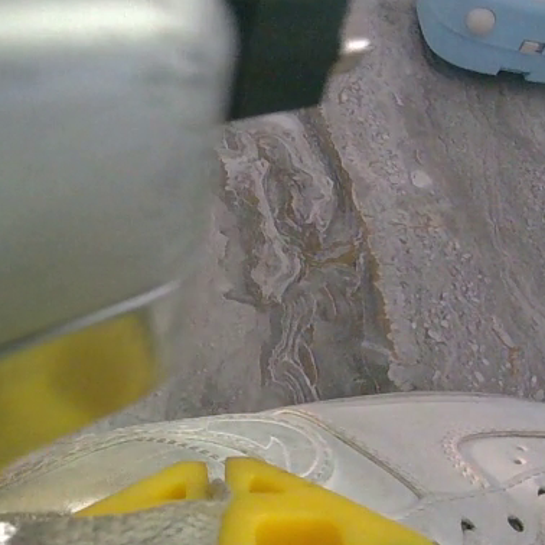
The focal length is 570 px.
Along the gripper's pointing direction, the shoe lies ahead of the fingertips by 3.0cm.
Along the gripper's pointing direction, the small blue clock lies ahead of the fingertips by 22.6cm.
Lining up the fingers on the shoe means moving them 8.0cm to the right and 3.5cm down.
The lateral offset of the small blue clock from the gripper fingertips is 14.3cm to the right.
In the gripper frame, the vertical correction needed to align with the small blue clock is 7.7cm up.
